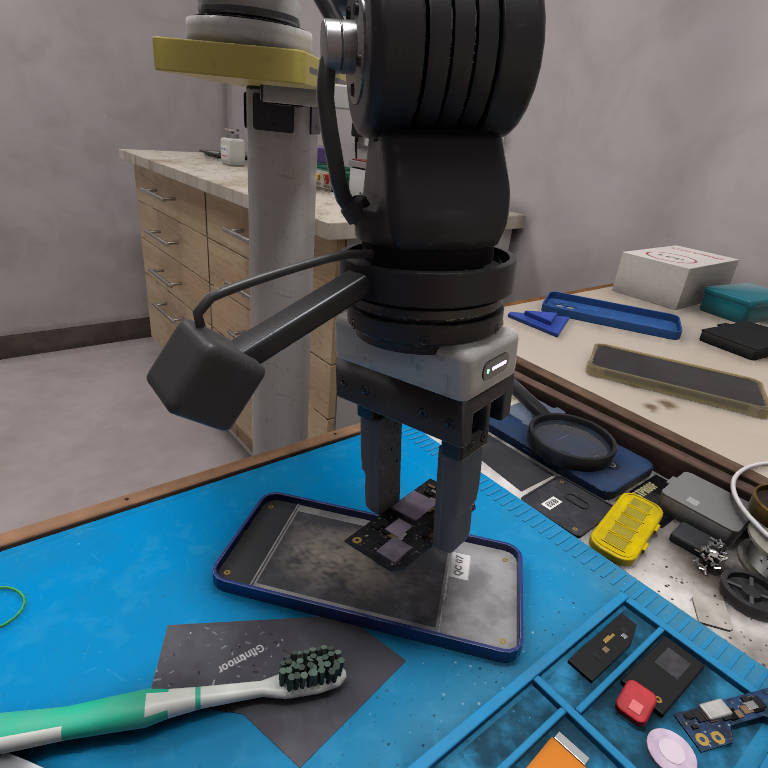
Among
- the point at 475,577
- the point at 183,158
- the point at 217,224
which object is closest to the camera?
the point at 475,577

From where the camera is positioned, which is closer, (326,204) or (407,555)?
(407,555)

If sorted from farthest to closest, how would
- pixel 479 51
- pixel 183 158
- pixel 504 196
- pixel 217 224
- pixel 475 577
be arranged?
pixel 183 158 → pixel 217 224 → pixel 475 577 → pixel 504 196 → pixel 479 51

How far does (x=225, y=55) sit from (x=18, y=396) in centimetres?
174.9

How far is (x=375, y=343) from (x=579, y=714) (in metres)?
0.179

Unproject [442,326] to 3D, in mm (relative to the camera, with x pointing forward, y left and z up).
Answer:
(193, -21, 21)

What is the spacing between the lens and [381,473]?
26.4 centimetres

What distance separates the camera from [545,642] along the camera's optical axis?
0.264 meters

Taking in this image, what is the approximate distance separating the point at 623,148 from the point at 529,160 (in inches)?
8.47

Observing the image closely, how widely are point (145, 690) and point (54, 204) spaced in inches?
88.97

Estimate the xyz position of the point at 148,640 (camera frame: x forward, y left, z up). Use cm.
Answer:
(24.5, 10.7, -11.6)

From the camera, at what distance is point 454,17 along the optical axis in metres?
0.159

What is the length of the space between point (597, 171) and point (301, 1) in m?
1.216

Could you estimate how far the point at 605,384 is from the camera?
50.8 centimetres

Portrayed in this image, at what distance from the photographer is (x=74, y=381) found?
198.7cm

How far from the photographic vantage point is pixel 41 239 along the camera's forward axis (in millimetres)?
2025

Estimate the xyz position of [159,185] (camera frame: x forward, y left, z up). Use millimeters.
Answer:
(1625, 674, 596)

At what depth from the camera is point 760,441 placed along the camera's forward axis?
434 mm

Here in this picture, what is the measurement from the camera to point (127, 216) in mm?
2175

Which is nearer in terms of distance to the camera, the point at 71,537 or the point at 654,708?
the point at 654,708

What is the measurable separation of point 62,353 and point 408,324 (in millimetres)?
2385

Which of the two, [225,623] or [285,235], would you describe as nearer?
[225,623]

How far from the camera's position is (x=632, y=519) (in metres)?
0.349
